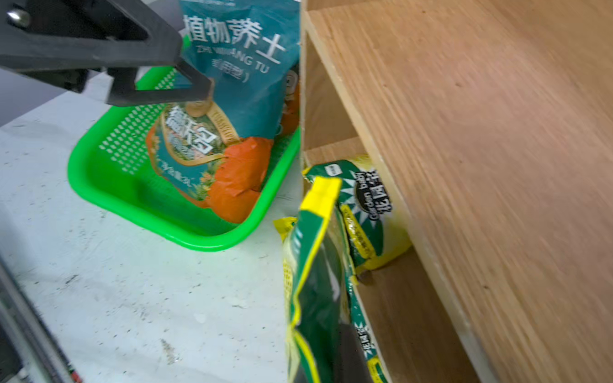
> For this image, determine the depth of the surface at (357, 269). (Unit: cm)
27.4 cm
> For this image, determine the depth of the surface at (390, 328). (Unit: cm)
25.9 cm
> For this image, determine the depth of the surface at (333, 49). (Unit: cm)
18.3 cm
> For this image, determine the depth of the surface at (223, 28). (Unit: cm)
39.1 cm
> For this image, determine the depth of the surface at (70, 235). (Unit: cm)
47.6 cm
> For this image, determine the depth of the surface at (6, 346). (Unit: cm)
40.4 cm
